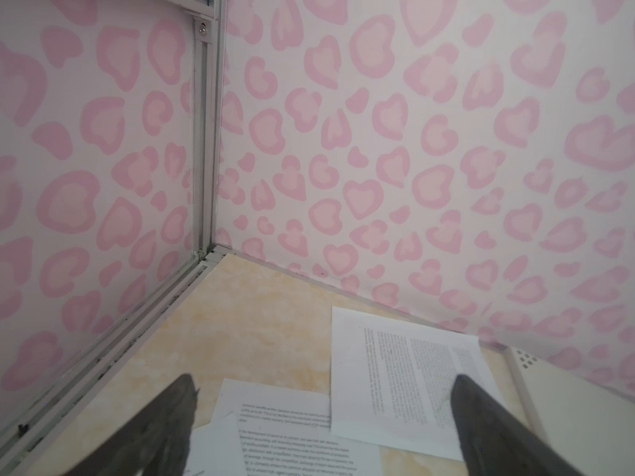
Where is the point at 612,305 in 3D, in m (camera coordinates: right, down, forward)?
(0.533, 0.114, 0.473)

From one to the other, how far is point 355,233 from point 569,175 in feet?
1.13

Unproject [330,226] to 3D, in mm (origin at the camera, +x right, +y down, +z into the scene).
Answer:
(24, -21, 527)

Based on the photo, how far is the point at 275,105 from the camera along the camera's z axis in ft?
1.48

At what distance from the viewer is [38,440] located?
0.941 ft

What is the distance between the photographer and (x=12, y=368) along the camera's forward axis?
11.80 inches

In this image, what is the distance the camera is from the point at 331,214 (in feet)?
1.69

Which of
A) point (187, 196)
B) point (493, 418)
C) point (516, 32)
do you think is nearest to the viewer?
point (493, 418)

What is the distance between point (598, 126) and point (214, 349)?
2.039 feet

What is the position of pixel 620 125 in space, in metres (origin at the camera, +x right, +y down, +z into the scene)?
(0.423, -0.147, 0.364)

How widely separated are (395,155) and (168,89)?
0.36 meters

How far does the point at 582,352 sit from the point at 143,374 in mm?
774

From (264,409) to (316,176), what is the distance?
1.146ft

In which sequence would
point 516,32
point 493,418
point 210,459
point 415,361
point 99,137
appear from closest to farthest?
point 493,418
point 210,459
point 99,137
point 516,32
point 415,361

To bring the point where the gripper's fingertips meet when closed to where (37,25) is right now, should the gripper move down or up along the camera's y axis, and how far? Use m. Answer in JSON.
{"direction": "up", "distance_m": 0.226}

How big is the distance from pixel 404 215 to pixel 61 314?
517mm

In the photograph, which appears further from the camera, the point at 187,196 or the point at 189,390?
the point at 187,196

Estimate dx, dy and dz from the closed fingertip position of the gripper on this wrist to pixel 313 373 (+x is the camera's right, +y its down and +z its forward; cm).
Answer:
(-0.6, 13.4, 29.6)

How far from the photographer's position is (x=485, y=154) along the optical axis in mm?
415

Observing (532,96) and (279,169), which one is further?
(279,169)

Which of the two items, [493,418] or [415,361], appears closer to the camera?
[493,418]

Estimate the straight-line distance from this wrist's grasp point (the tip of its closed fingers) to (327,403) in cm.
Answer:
31.0

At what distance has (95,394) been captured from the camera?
12.25 inches

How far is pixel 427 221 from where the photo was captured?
481 mm

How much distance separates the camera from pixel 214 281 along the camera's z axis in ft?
1.61

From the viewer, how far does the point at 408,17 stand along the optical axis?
1.192 ft

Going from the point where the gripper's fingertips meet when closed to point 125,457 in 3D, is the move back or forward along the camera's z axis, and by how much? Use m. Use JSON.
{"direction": "back", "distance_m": 0.031}
